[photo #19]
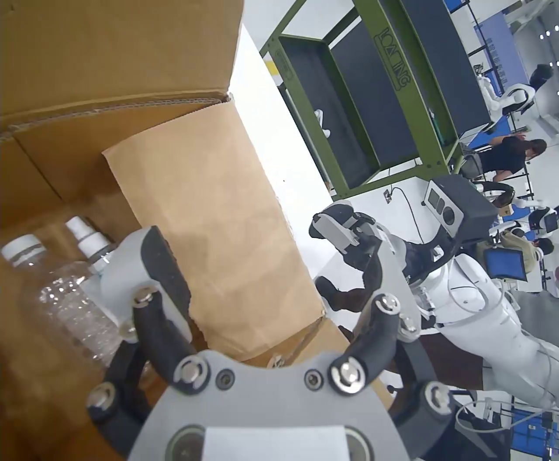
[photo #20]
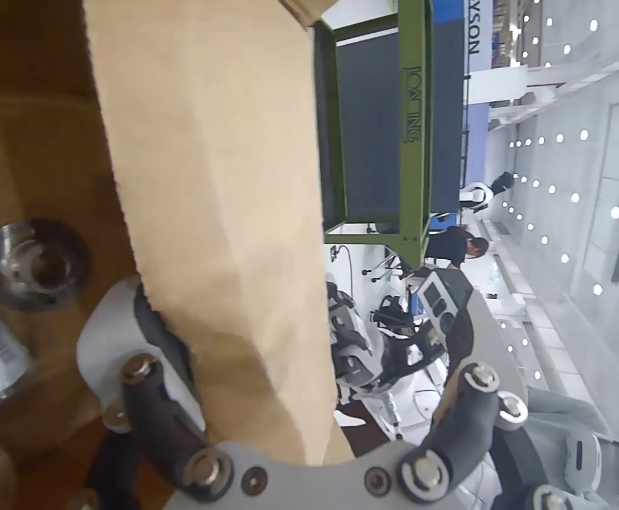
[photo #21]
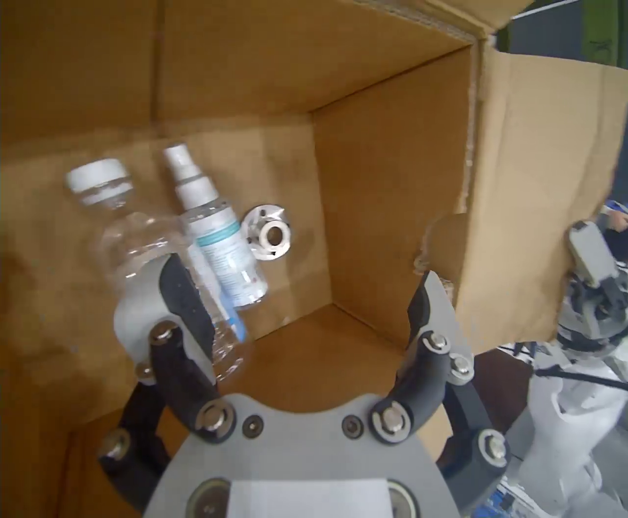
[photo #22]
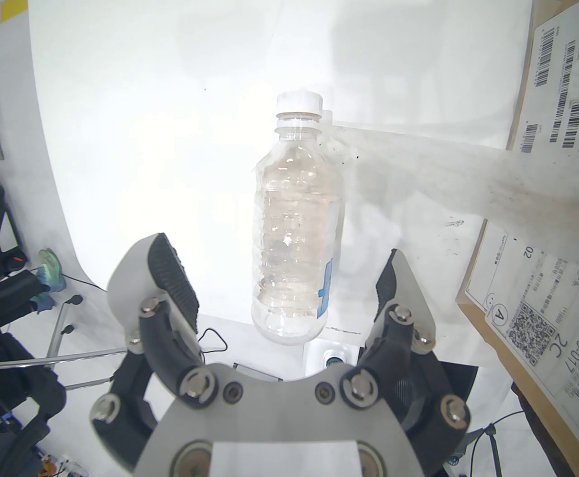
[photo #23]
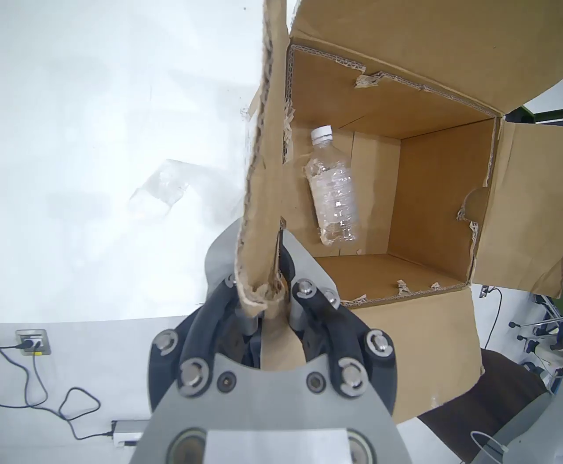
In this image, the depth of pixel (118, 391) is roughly 815 mm.
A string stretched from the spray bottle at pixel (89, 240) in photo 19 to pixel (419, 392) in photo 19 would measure 282 mm.
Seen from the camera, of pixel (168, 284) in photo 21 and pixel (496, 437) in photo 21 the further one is pixel (168, 284) in photo 21.
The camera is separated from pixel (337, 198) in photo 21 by 259 mm.
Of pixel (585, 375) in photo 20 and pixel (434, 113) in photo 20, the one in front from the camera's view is pixel (434, 113) in photo 20.
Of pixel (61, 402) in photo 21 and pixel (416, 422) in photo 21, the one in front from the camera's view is pixel (416, 422) in photo 21.
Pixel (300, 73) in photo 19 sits 795 mm from the camera.
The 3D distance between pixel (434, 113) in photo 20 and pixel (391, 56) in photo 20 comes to 275 mm.
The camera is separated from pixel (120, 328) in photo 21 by 81 mm.
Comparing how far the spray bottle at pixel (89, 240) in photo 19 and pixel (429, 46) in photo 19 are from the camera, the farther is pixel (429, 46) in photo 19.
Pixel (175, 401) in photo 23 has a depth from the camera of 56 mm.
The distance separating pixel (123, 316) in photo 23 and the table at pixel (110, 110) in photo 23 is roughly 282 mm.
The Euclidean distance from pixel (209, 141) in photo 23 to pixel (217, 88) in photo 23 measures 72 mm.
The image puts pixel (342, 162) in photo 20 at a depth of 1113 mm.
